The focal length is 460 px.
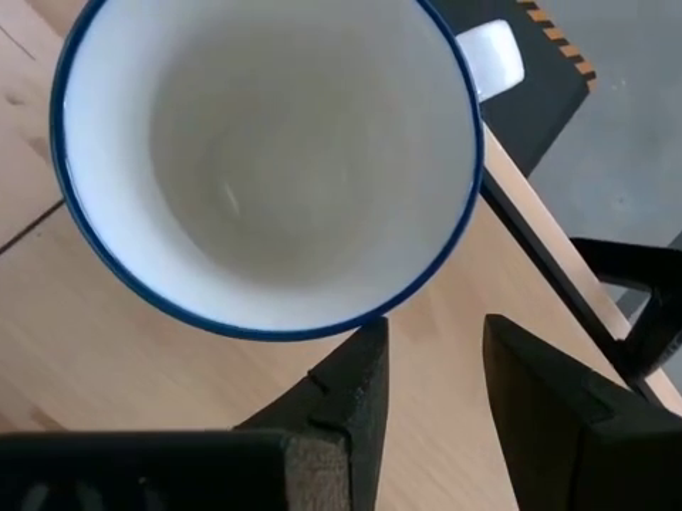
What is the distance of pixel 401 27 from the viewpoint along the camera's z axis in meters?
0.099

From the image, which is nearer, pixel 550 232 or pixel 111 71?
pixel 111 71

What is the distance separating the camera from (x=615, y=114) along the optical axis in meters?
1.190

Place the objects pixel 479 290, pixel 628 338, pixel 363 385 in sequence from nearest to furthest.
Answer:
pixel 363 385 < pixel 479 290 < pixel 628 338

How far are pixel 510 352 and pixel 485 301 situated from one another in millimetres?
149

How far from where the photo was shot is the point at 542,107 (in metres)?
1.131

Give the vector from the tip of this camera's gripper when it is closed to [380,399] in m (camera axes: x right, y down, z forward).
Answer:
(-0.016, 0.008, -0.022)

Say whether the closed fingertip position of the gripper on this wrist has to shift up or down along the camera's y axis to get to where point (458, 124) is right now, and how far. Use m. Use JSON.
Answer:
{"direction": "up", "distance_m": 0.049}

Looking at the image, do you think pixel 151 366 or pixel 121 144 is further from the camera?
pixel 151 366

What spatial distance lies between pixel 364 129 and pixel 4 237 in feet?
0.632

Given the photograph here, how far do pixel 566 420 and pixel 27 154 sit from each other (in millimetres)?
248

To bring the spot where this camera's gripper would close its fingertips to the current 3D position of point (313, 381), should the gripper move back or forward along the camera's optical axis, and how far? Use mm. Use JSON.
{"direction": "back", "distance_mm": 35}

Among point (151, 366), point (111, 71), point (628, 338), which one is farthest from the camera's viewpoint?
point (628, 338)

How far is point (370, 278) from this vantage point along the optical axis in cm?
10.4

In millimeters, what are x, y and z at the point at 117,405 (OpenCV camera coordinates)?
(-90, 61, 198)

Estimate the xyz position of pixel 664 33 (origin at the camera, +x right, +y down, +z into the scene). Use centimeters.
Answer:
(91.3, -63.2, 119.7)

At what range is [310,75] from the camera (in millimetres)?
116

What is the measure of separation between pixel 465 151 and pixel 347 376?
57mm

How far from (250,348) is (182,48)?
13.3 cm

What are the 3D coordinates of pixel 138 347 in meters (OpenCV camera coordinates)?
(-0.081, 0.037, 0.197)

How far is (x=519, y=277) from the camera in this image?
0.741 feet

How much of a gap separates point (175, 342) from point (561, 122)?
1.210 metres

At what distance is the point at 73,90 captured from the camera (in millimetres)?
87

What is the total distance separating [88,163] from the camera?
0.299 feet

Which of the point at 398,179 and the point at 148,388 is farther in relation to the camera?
the point at 148,388

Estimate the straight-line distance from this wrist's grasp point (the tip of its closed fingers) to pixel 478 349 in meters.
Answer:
0.130

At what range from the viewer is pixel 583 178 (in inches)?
46.69
